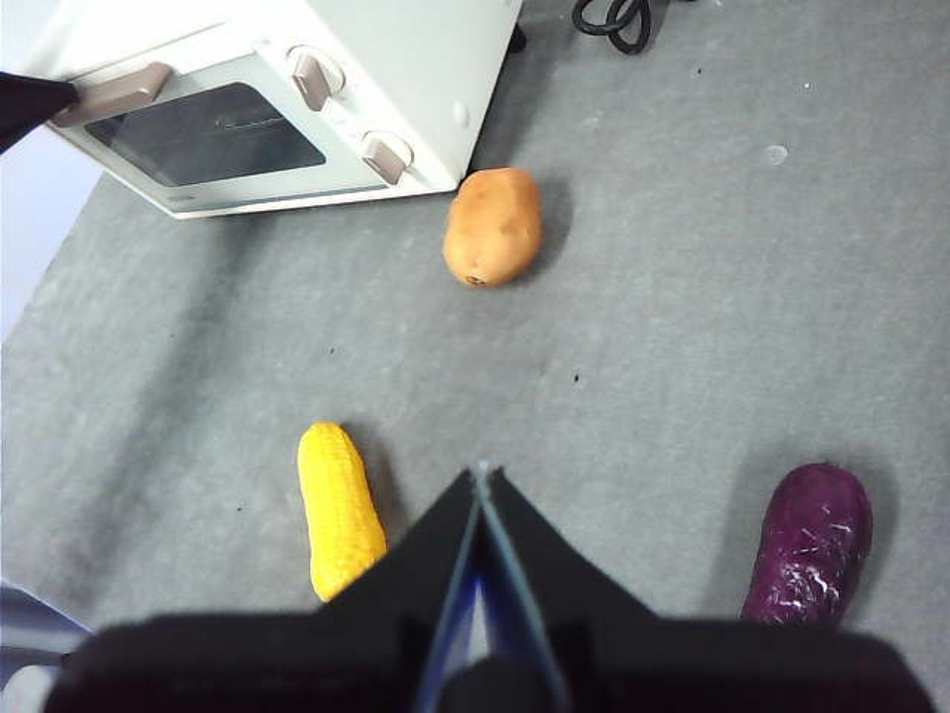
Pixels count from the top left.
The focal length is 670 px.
Drawing a vertical divider line midway between the yellow corn cob and the potato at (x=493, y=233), which side of it is the yellow corn cob on, right or left? Answer: Left.
If a cursor that belongs on the potato sat on the yellow corn cob instead, which way would it be off, left or right? Answer: Left.
To crop the potato out of the photo while keeping the yellow corn cob, which edge should you trim from: bottom or top? Answer: Top.
